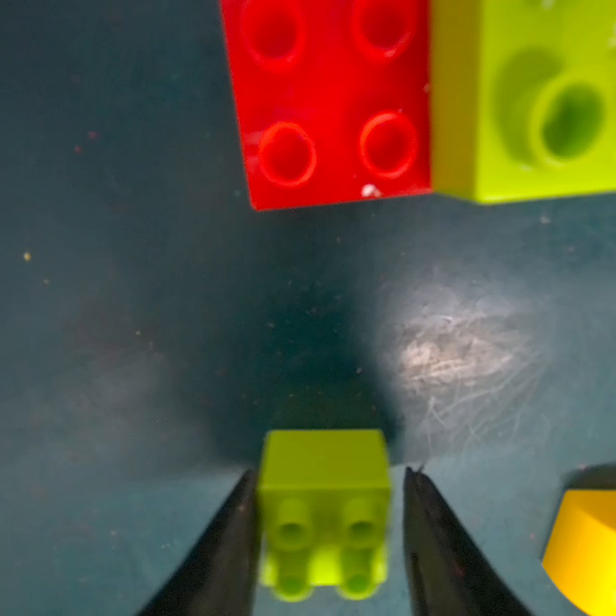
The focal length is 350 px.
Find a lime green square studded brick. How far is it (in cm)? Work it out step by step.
Position in the image: (323, 491)
Edge pixels: (260, 515), (387, 515)
Size in the image = 387 - 260 = 127 px
Real size ~ 2.8 cm
Depth = focal length * real size / size in the image = 350 * 2.8 / 127 = 7.7 cm
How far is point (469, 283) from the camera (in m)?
0.089
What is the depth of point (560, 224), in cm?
8.6
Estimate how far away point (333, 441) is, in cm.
8.7
